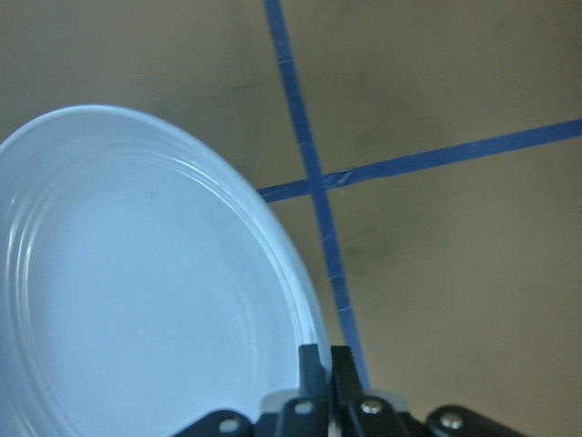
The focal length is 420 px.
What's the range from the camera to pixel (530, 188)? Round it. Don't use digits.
twenty-five centimetres
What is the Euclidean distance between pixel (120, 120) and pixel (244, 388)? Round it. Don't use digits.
thirteen centimetres
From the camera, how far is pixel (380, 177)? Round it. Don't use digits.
twenty-six centimetres
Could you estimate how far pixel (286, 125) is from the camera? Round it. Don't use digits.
twenty-six centimetres
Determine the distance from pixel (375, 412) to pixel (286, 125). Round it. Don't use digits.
nineteen centimetres
